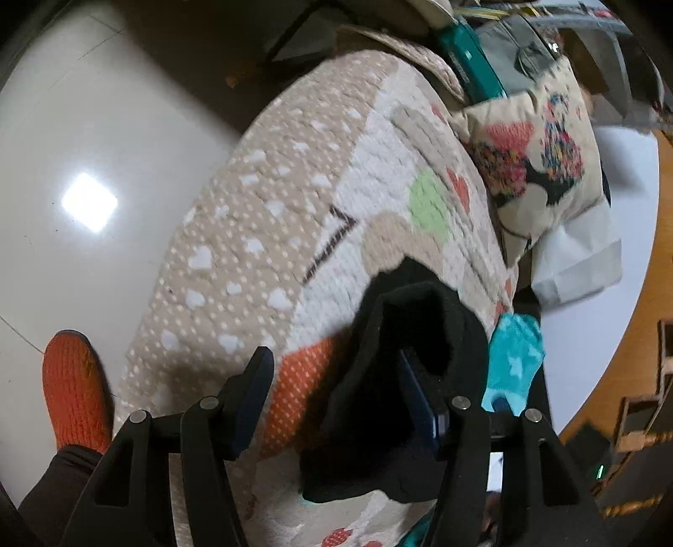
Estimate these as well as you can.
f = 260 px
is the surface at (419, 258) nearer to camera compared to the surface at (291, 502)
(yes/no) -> no
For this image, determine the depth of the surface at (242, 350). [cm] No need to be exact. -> 15 centimetres
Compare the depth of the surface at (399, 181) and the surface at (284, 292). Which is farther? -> the surface at (399, 181)
